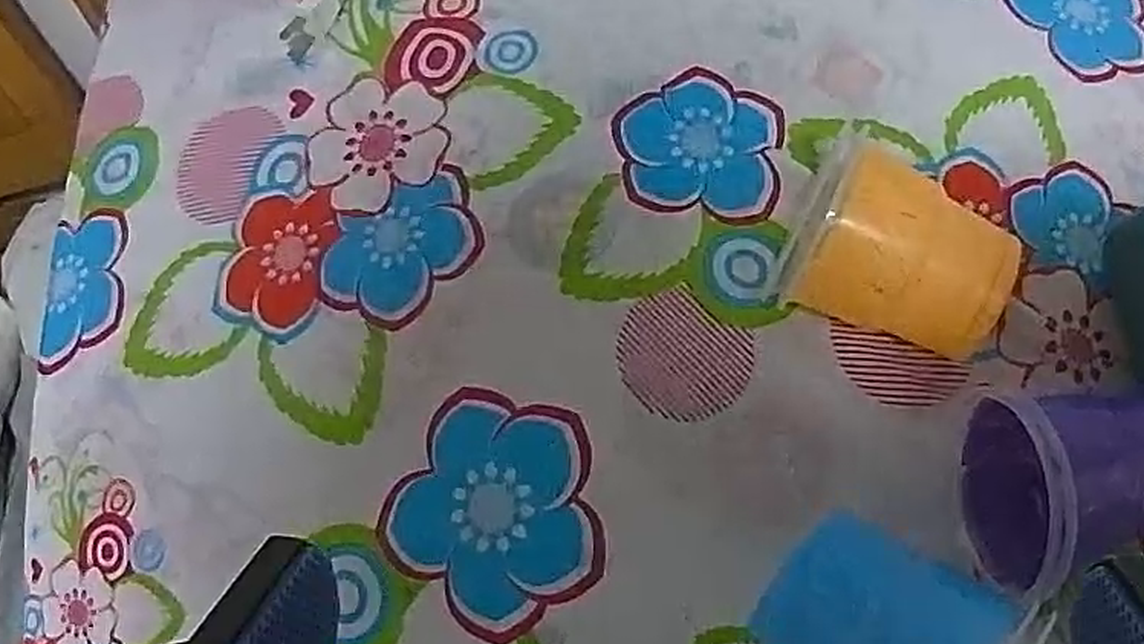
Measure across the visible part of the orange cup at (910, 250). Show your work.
Real span ~ 6.0 cm
Endpoints: (875, 333), (939, 182)
Span in the image = sqrt((939 - 875)**2 + (333 - 182)**2) = 164 px
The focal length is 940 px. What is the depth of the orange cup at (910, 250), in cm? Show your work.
Distance from the camera = focal length * real span / span in the image = 940 * 6.0 / 164 = 34.4 cm
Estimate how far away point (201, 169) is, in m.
0.41
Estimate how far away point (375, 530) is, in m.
0.34
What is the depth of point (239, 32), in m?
0.45
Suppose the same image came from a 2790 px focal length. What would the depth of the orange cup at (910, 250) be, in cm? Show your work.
Distance from the camera = focal length * real span / span in the image = 2790 * 6.0 / 164 = 102.1 cm
